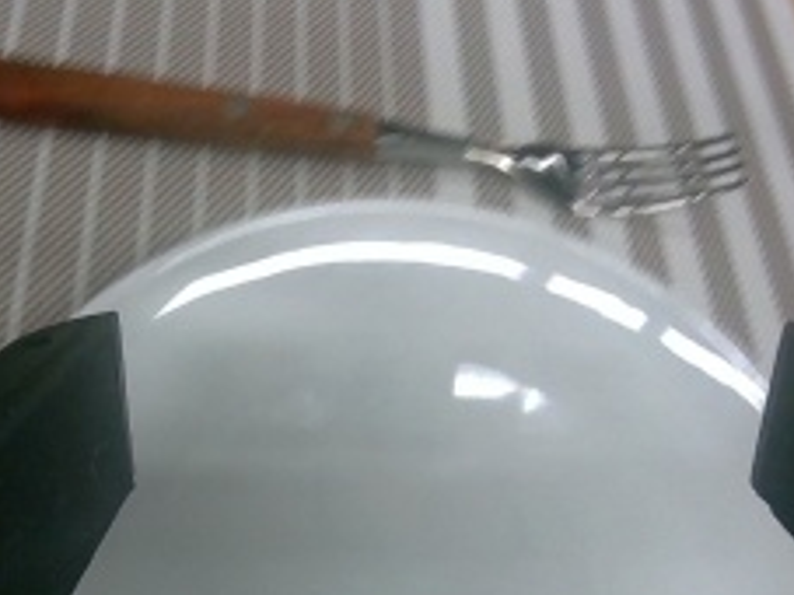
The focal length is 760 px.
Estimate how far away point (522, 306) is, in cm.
19.0
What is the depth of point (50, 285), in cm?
17.4
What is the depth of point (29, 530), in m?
0.074
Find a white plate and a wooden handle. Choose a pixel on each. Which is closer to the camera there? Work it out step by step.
White plate: at (449, 551), depth ≈ 16.6 cm
Wooden handle: at (36, 96), depth ≈ 18.7 cm
Compare the depths: 16.6 < 18.7
Closer: white plate
